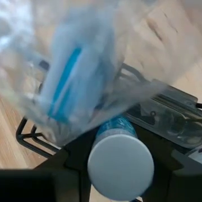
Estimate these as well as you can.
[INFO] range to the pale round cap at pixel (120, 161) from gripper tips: 5 centimeters
